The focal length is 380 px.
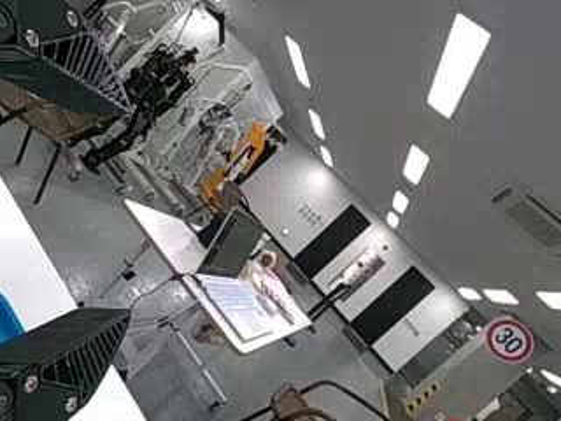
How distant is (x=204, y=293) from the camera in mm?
1081

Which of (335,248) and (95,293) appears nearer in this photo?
(95,293)

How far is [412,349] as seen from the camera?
789.3 centimetres

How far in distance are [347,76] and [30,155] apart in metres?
3.646

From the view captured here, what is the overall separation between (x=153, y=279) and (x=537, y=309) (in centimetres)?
581.2

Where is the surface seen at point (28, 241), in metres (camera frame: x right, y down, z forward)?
(-0.342, 0.042, 0.500)

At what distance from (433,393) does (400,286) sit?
80.46 inches

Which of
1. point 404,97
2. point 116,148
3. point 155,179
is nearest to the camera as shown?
point 116,148

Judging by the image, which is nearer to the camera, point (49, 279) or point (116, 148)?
point (49, 279)

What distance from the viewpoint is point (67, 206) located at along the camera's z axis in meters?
2.439

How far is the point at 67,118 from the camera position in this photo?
197.8 centimetres

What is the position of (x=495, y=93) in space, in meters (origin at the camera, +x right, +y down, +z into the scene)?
(1.620, -0.883, 2.921)

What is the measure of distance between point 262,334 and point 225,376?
5.157 feet

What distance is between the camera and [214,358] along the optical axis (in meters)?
2.546

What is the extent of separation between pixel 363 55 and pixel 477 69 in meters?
1.494

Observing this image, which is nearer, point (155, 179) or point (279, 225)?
point (155, 179)

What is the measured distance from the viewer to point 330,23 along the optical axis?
4.140 meters

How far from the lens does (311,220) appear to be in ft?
25.749

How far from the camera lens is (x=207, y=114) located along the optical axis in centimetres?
428.9

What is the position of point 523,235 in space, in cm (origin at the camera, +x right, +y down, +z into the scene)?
(270.1, 28.5, 432.7)

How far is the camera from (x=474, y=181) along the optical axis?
4.304 m

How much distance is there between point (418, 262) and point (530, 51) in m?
6.112

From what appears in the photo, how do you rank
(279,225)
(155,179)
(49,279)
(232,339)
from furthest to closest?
(279,225), (155,179), (232,339), (49,279)
